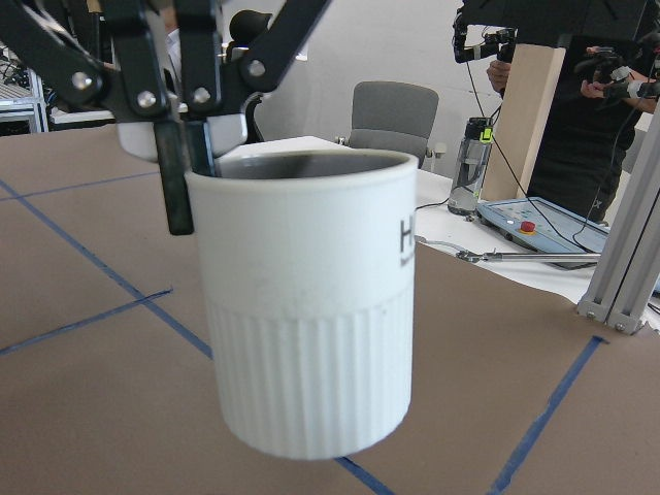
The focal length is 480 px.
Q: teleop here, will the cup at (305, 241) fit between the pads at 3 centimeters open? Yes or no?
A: No
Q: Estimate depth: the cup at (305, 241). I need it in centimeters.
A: 15.5 centimeters
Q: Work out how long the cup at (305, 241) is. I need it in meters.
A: 0.127 meters
